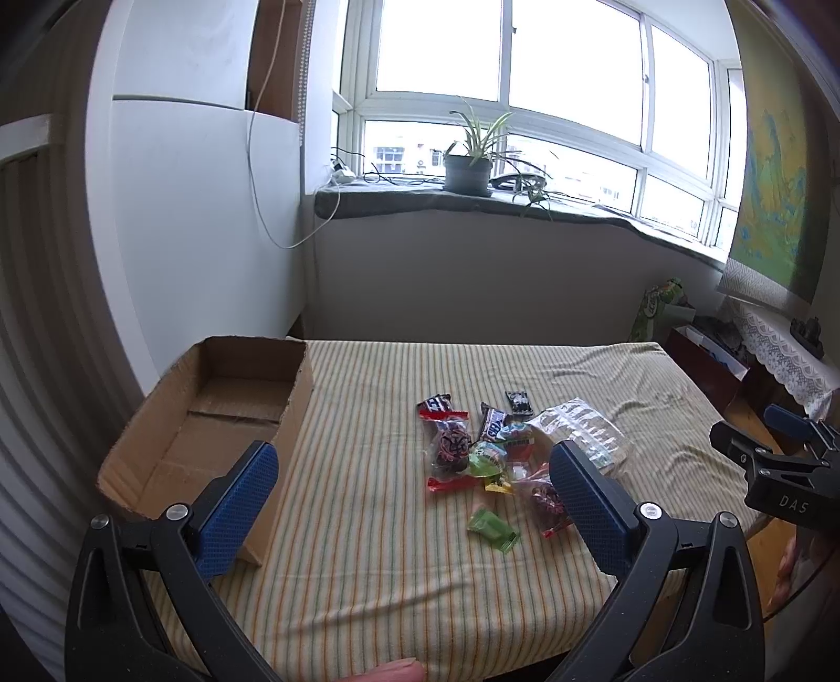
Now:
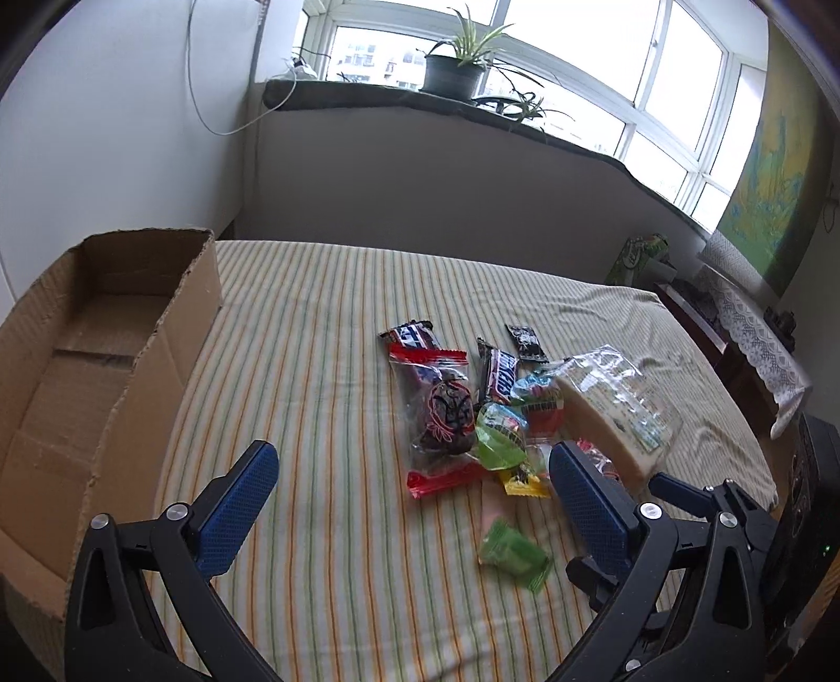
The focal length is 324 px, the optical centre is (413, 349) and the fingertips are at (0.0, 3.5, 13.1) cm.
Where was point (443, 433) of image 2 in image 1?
[447, 456]
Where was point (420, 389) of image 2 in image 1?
[437, 434]
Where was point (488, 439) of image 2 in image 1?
[476, 461]
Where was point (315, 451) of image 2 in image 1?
[377, 471]
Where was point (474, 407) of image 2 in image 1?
[471, 443]
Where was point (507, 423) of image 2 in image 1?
[490, 452]
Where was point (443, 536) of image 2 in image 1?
[448, 514]
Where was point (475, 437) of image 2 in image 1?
[468, 460]
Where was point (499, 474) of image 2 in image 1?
[483, 481]
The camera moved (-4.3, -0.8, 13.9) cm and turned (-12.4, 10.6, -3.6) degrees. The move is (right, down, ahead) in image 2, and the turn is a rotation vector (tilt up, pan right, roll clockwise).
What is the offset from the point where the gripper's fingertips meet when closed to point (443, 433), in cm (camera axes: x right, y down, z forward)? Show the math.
In image 1: (447, 456)
Lens distortion: small
Corrected for the turn = (447, 456) rotated by (12.4, -10.6, 3.6) degrees = (382, 382)
Parallax in x = 382 - 443 = -61 px
Pixels from centre = 382 - 413 = -31 px
Depth = (focal length * move right - pixels from centre * move ahead) / parallax = (324 * (-4.3) - (-31) * 13.9) / (-61) = (-1393.2 - (-430.9)) / (-61) = -962.3 / (-61) = 15.8 cm
Right of the camera = (x - centre x) * depth / focal length = (443 - 413) * 15.8 / 324 = 1.5 cm
Down from the camera = (y - centre y) * depth / focal length = (433 - 349) * 15.8 / 324 = 4.1 cm
Offset = (right, down, depth) - fingertips = (1.5, 4.1, 15.8) - (0.0, 3.5, 13.1) = (1.5, 0.6, 2.7) cm
Between the fingers? no
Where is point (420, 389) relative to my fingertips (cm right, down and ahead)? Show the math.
In image 1: (437, 434)
Lens distortion: small
Corrected for the turn = (437, 434) rotated by (12.4, -10.6, 3.6) degrees = (374, 362)
Parallax in x = 374 - 420 = -46 px
Pixels from centre = 374 - 413 = -39 px
Depth = (focal length * move right - pixels from centre * move ahead) / parallax = (324 * (-4.3) - (-39) * 13.9) / (-46) = (-1393.2 - (-542.1)) / (-46) = -851.1 / (-46) = 18.5 cm
Right of the camera = (x - centre x) * depth / focal length = (420 - 413) * 18.5 / 324 = 0.4 cm
Down from the camera = (y - centre y) * depth / focal length = (389 - 349) * 18.5 / 324 = 2.3 cm
Offset = (right, down, depth) - fingertips = (0.4, 2.3, 18.5) - (0.0, 3.5, 13.1) = (0.4, -1.2, 5.4) cm
Between the fingers? no
